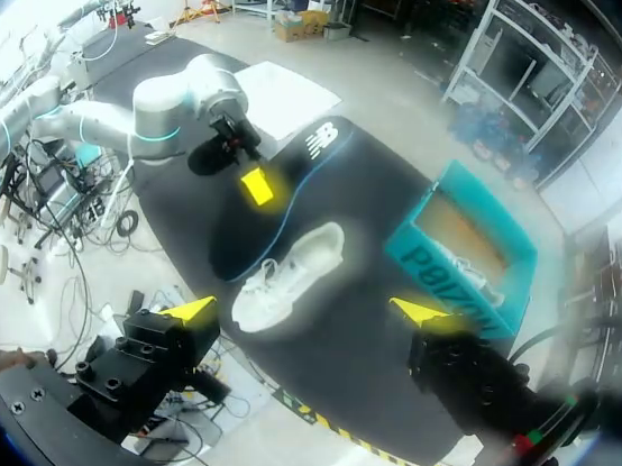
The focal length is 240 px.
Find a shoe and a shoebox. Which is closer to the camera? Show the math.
Shoe: pixel (266, 298), depth ≈ 42.0 cm
Shoebox: pixel (459, 216), depth ≈ 62.5 cm
Comparison: 42.0 < 62.5
Closer: shoe
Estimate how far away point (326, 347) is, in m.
0.460
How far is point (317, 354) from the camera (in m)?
0.452
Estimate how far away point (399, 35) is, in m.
3.258
